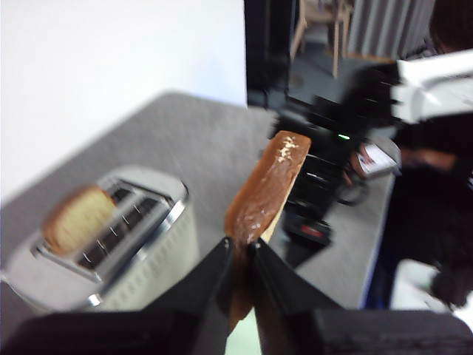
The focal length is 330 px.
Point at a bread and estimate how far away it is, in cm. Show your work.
Position in the image: (84, 212)
Endpoints: (60, 203), (93, 236)
Apparent size = √((93 − 60)² + (236 − 203)²) = 47 px
Physical size ≈ 6.3 cm
Depth = focal length × physical size / apparent size = 330 × 6.3 / 47 = 44.2 cm
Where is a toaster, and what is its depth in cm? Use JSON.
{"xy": [145, 249], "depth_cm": 44.6}
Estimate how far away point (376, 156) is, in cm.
86.2
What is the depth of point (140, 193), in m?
0.524
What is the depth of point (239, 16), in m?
1.545
